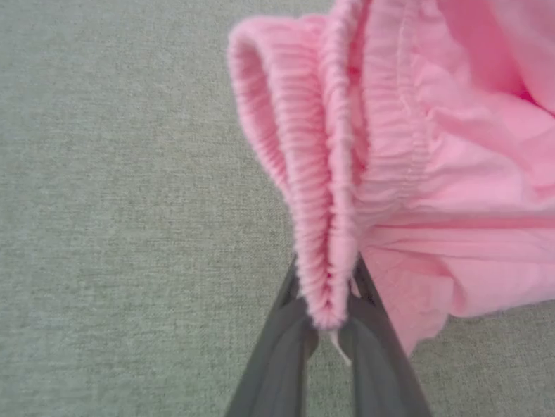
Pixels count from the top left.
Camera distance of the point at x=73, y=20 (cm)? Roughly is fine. 23
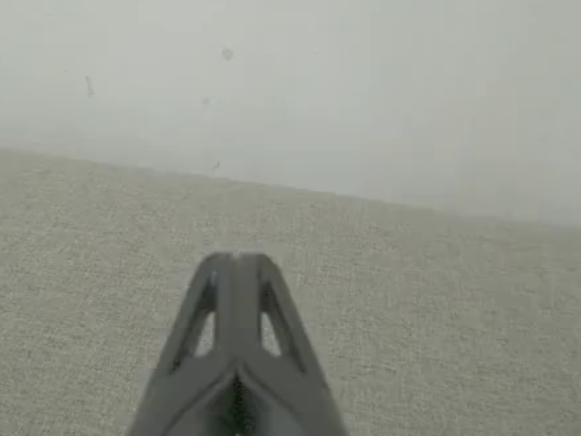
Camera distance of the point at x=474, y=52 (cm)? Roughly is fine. 53
